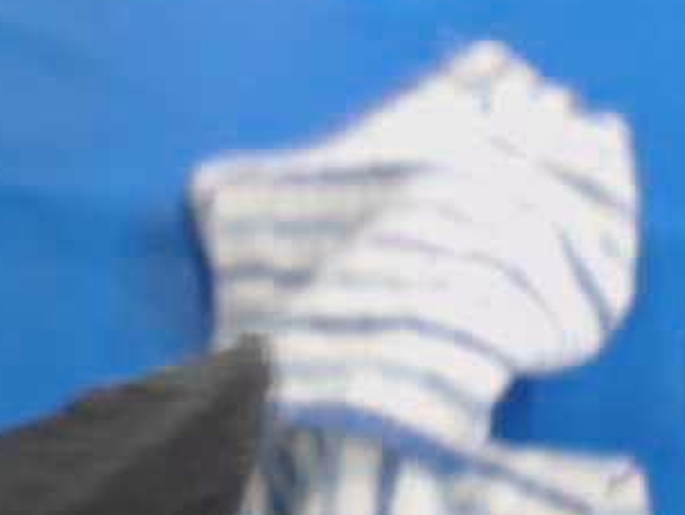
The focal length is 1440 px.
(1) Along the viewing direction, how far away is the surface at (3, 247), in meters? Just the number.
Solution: 0.463
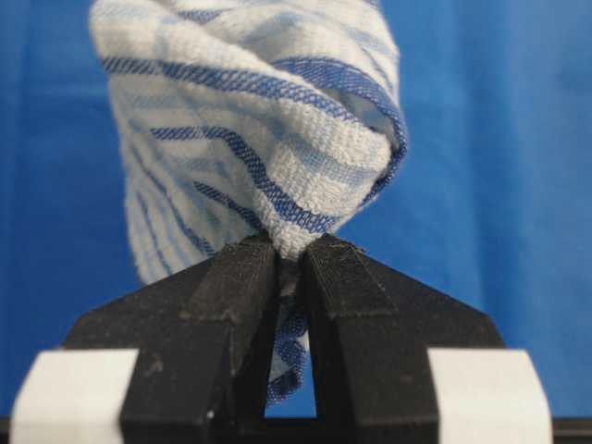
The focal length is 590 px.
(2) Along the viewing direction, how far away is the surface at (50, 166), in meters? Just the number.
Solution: 0.377
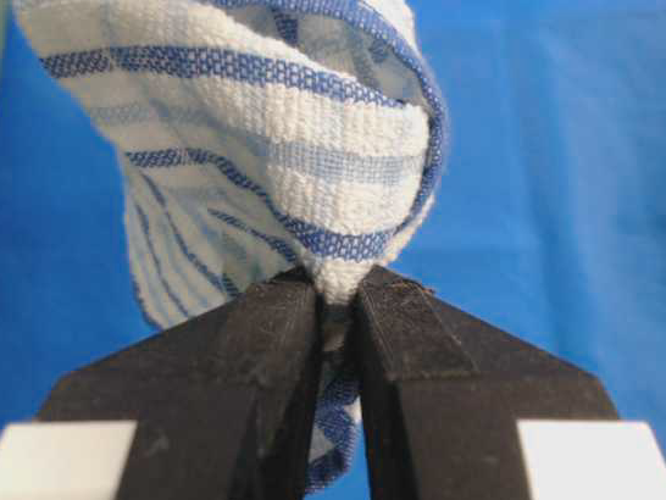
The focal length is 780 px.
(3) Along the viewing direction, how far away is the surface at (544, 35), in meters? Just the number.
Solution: 0.641
